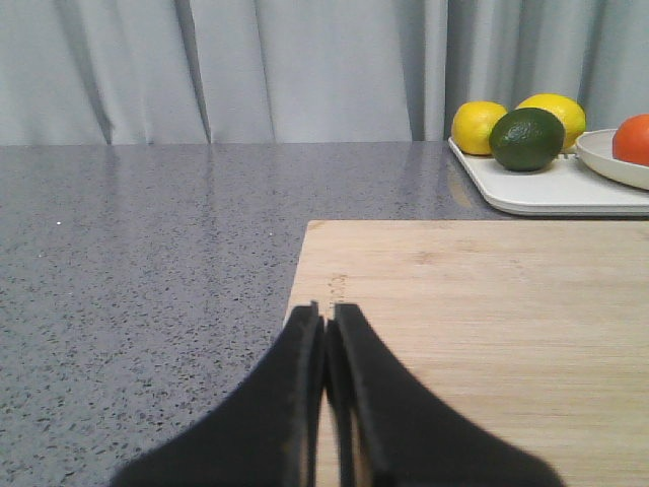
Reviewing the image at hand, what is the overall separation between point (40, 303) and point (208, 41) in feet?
1.410

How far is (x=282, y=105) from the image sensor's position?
0.675m

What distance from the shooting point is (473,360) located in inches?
8.87

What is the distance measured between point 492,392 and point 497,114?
0.422 metres

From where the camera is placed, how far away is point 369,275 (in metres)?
0.298

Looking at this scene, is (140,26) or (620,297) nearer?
(620,297)

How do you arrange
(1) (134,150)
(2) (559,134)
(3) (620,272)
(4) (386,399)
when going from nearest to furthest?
(4) (386,399)
(3) (620,272)
(2) (559,134)
(1) (134,150)

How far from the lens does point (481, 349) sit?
0.232m

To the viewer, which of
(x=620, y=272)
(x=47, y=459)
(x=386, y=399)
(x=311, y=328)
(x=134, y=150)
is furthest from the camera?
(x=134, y=150)

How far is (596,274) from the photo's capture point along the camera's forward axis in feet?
0.971

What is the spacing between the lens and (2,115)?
68.3cm

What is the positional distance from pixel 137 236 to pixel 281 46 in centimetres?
35.5

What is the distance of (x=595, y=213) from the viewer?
41.2 cm

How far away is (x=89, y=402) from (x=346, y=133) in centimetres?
51.8

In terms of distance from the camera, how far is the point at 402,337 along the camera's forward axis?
24.2cm

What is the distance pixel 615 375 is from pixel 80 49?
0.680 metres

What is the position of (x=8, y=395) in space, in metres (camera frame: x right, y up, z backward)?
(-0.147, -0.081, -0.233)

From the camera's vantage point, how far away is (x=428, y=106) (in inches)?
26.65

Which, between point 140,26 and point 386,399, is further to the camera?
point 140,26

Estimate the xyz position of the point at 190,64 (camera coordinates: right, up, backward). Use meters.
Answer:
(-0.178, 0.206, -0.658)

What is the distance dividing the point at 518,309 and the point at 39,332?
0.861 ft

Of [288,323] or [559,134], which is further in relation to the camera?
[559,134]

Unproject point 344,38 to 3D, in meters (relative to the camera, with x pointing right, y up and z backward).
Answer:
(0.024, 0.233, -0.637)
